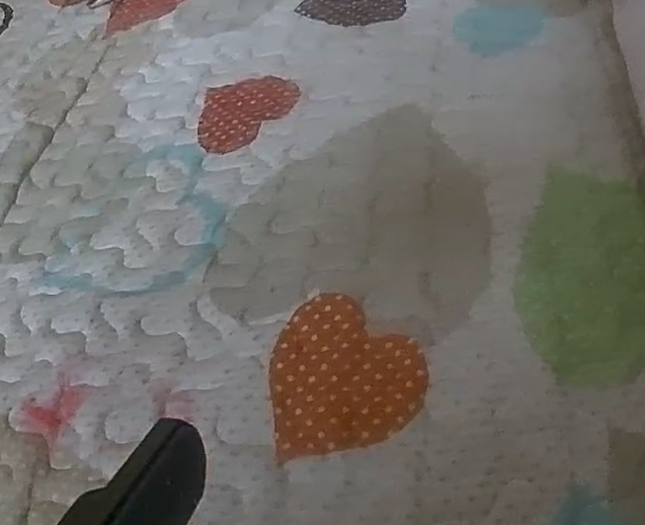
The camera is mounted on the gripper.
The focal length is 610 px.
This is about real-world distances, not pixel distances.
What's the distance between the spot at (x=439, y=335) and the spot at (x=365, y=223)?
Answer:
The distance from the spot at (x=439, y=335) to the spot at (x=365, y=223) is 61 mm.
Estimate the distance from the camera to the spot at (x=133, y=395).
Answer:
The depth of the spot at (x=133, y=395) is 207 mm.
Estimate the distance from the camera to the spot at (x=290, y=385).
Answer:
The spot at (x=290, y=385) appears at a camera distance of 197 mm.
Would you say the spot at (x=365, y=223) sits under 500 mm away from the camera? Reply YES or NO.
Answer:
YES.
